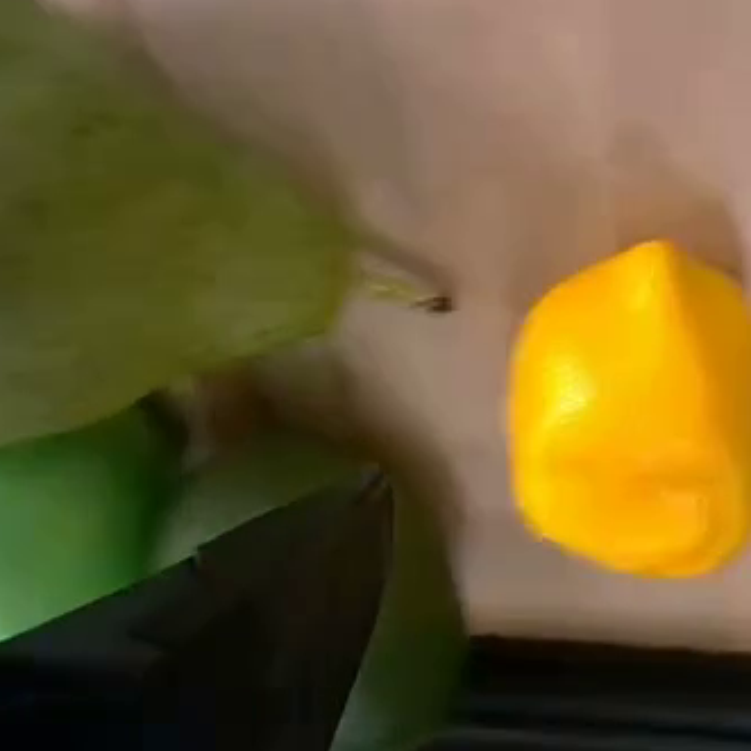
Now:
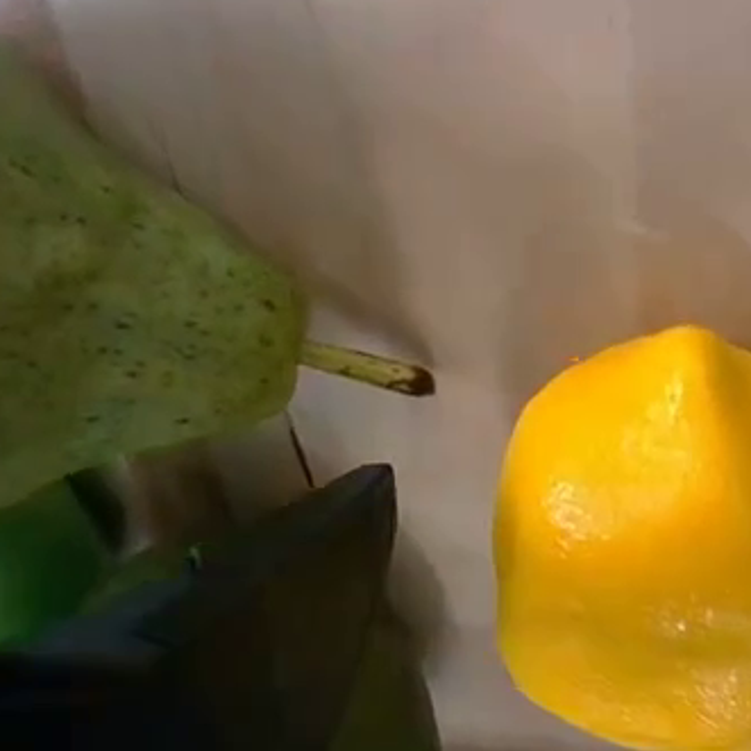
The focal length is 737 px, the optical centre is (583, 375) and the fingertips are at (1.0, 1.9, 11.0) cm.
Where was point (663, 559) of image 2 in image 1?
[636, 416]
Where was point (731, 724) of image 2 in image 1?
[691, 536]
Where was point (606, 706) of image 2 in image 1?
[597, 533]
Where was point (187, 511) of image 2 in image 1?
[244, 426]
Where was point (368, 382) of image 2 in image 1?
[399, 303]
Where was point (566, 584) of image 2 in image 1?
[566, 436]
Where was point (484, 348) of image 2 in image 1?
[492, 272]
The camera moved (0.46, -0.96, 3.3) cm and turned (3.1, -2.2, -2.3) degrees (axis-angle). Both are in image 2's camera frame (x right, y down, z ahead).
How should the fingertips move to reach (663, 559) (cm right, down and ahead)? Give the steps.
In image 1: (636, 416)
Lens distortion: small
With the camera's turn undone = (636, 416) rotated by (-3.1, 2.2, 2.3) degrees = (662, 459)
Disparity in y = 459 - 559 = -100 px
Pixels from centre = 459 - 375 = 84 px
Depth = (focal length · move down - pixels from centre · move ahead) / disparity = (737 · (-0.96) - 84 · 3.3) / (-100) = (-707.52 - 277.2) / (-100) = -984.72 / (-100) = 9.8 cm
Right of the camera = (x - centre x) · depth / focal length = (663 - 583) · 9.8 / 737 = 1.1 cm
Down from the camera = (y - centre y) · depth / focal length = (559 - 375) · 9.8 / 737 = 2.4 cm
From the fingertips = (right, down, depth) - fingertips = (1.1, 2.4, 9.8) - (1.0, 1.9, 11.0) = (0.1, 0.5, -1.2) cm
Between the fingers? yes
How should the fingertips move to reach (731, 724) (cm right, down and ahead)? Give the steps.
In image 1: (691, 536)
Lens distortion: small
With the camera's turn undone = (691, 536) rotated by (-3.1, 2.2, 2.3) degrees = (714, 584)
Disparity in y = 584 - 724 = -140 px
Pixels from centre = 584 - 375 = 209 px
Depth = (focal length · move down - pixels from centre · move ahead) / disparity = (737 · (-0.96) - 209 · 3.3) / (-140) = (-707.52 - 689.7) / (-140) = -1397.22 / (-140) = 10.0 cm
Right of the camera = (x - centre x) · depth / focal length = (731 - 583) · 10.0 / 737 = 2.0 cm
Down from the camera = (y - centre y) · depth / focal length = (724 - 375) · 10.0 / 737 = 4.7 cm
From the fingertips = (right, down, depth) - fingertips = (2.0, 4.7, 10.0) - (1.0, 1.9, 11.0) = (1.0, 2.8, -1.0) cm
Between the fingers? no
